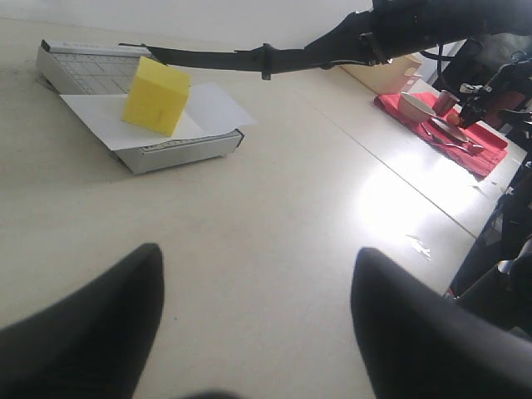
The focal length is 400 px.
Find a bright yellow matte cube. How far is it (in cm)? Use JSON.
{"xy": [160, 91], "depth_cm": 45.0}
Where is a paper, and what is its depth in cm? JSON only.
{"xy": [211, 114], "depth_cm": 57.1}
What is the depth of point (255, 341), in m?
0.367
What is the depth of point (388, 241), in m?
0.617
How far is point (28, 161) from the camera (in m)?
0.406
